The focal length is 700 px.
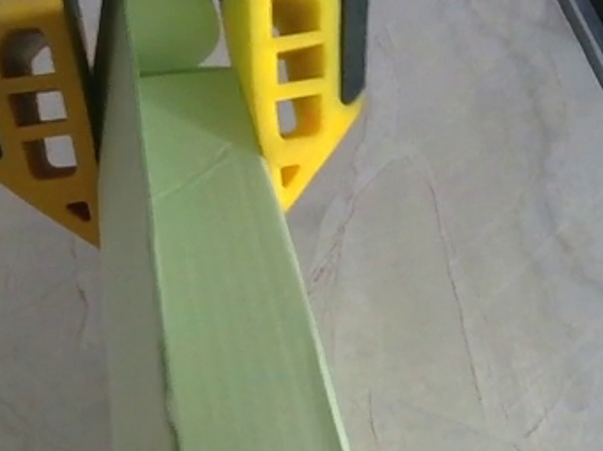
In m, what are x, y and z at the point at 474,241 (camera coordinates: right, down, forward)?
(0.069, 0.007, 0.282)

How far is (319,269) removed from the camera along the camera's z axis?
27.2cm

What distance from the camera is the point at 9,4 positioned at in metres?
0.133

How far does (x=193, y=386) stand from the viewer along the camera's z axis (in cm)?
12.0

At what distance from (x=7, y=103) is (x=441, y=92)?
23.4cm

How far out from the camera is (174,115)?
0.542 ft

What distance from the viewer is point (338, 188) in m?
0.297

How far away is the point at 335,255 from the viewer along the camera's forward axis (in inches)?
10.87

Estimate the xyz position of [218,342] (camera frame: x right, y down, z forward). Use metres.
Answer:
(-0.015, 0.021, 0.126)

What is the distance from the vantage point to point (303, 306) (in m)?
0.134

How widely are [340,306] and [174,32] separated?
5.02 inches

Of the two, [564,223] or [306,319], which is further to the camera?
[564,223]

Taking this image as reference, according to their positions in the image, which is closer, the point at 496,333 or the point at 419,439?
the point at 419,439

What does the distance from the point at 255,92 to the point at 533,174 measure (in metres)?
0.186

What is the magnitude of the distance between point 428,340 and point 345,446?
144 mm

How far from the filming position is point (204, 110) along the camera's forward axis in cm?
16.8

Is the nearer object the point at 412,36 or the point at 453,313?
the point at 453,313

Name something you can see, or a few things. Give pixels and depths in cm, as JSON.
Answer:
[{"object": "box", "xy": [211, 363], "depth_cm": 12.3}]
